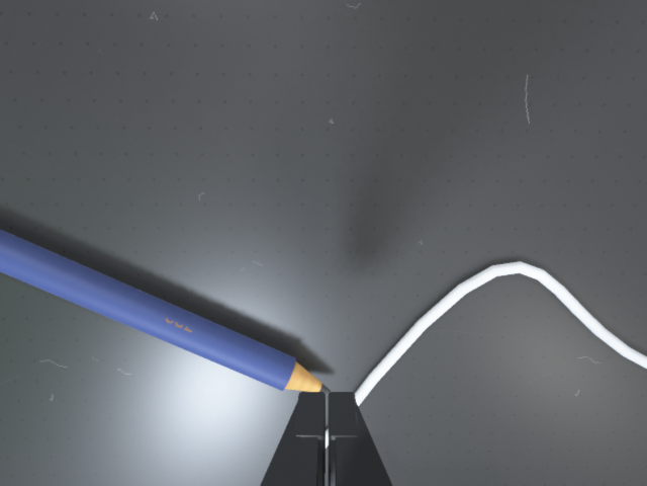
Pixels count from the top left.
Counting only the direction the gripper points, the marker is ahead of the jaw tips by 3.5 centimetres.
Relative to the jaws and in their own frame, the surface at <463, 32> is 4.2 centimetres to the right, 10.1 centimetres up and 4.8 centimetres forward.
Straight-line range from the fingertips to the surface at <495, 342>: 8.1 centimetres.
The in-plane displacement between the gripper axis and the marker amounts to 5.7 centimetres to the left and 1.3 centimetres up.
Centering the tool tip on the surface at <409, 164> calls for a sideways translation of 2.7 centimetres to the right.
